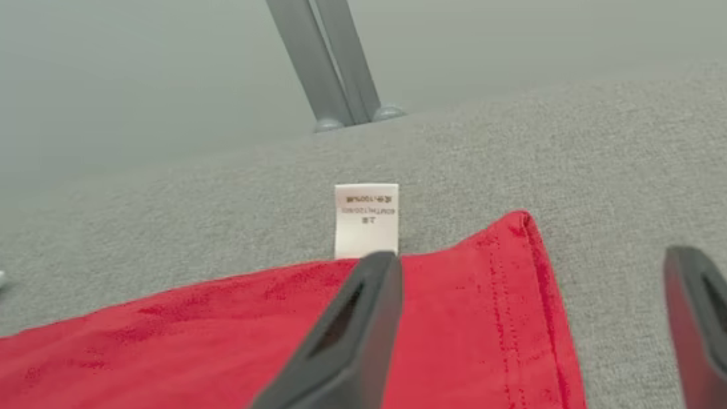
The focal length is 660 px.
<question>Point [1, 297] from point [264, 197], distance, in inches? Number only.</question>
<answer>5.3</answer>
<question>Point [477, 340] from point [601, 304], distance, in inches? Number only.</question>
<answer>1.9</answer>
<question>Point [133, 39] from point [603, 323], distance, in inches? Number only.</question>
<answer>24.9</answer>
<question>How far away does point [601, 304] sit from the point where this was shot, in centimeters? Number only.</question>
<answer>23.2</answer>
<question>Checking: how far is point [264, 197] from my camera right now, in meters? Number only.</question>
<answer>0.375</answer>
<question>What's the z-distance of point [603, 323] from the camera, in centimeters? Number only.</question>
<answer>22.5</answer>
